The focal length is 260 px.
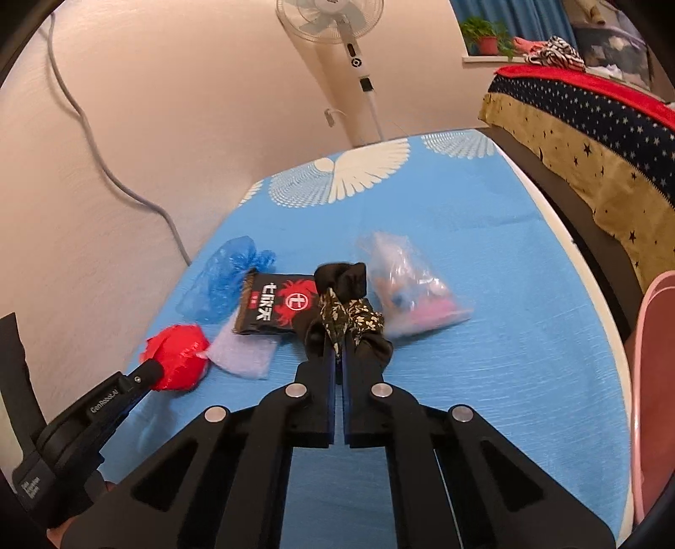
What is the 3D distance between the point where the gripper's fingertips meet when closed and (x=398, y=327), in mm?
39

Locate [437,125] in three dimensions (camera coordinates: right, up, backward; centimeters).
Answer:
(55.1, 83.8, -117.4)

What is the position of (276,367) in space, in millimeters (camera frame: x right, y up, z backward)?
(-45, -67, -182)

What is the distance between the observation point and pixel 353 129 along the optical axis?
1287 millimetres

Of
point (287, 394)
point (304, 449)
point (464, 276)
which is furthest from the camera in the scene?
point (464, 276)

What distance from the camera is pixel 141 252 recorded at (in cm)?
27.7

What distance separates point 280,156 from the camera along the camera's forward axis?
2.123 ft

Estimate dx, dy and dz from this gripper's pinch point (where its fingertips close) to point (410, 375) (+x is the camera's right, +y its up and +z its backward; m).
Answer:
(0.043, -0.022, -0.015)

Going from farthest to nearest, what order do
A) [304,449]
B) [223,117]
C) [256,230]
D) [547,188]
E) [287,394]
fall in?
[547,188], [223,117], [256,230], [304,449], [287,394]

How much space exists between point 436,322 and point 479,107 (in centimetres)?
149.4

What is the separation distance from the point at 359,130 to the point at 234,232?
1.209m

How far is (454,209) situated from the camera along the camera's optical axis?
9.32 inches

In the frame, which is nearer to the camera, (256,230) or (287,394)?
(287,394)

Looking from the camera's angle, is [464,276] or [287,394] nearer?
[287,394]

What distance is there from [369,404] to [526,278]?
6.06 inches

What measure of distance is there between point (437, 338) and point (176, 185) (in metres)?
0.411

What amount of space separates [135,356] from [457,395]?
0.345 m

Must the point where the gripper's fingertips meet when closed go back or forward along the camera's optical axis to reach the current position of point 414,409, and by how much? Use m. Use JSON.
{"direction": "back", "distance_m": 0.062}

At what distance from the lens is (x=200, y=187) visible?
38.5 centimetres

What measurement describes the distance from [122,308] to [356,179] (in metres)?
0.374

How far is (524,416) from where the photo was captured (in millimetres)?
95

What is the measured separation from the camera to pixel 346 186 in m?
0.366

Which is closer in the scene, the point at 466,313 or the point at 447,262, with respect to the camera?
the point at 466,313

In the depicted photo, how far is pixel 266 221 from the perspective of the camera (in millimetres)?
373

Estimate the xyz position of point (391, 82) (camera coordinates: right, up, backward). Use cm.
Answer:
(28.2, 101.4, -104.9)

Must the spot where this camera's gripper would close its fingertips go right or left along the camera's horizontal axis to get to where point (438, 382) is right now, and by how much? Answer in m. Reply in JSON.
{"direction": "right", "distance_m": 0.057}

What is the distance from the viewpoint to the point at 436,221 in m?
0.236
